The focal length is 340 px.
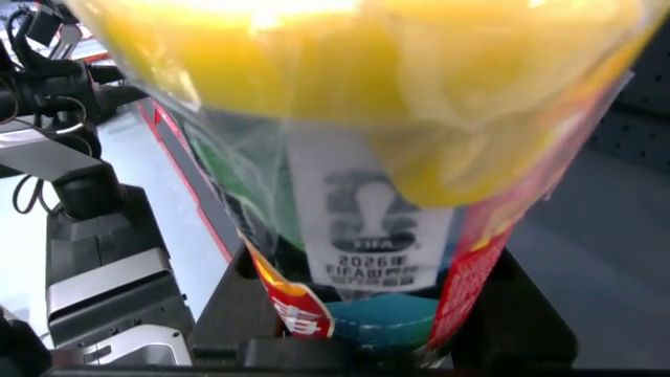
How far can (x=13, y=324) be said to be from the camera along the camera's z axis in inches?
10.42

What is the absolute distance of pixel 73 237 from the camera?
490 millimetres

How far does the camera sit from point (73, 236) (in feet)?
1.614

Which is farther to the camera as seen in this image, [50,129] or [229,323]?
[50,129]

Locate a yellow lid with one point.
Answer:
[398, 147]

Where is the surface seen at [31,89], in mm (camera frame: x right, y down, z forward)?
(-386, -126, 424)

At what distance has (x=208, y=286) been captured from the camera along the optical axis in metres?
1.178

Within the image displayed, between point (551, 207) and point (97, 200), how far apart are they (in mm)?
596

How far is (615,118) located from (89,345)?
642 millimetres

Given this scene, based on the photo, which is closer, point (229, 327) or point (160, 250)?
point (229, 327)

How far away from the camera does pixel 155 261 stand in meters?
0.462

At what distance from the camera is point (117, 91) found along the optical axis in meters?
0.472

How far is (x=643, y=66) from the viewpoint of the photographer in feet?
1.116

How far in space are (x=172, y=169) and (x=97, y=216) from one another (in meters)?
1.266

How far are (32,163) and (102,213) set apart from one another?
11.2cm

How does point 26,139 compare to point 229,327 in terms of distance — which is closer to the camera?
point 229,327

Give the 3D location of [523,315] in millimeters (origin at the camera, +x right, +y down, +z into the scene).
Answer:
(42, 29, 77)

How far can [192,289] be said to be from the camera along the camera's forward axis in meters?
1.176
